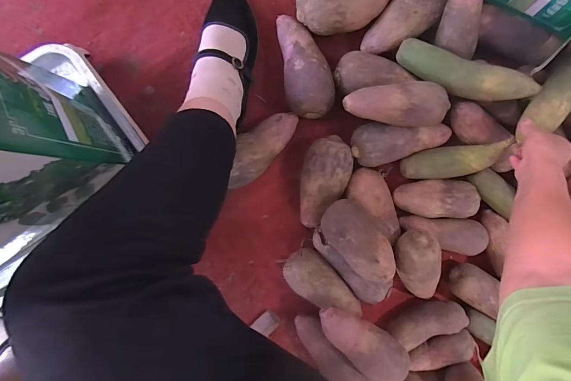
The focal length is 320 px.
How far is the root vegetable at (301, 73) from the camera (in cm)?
53.9
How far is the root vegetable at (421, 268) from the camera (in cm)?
56.3
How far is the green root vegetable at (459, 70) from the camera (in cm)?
55.0
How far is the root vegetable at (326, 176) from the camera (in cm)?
55.5
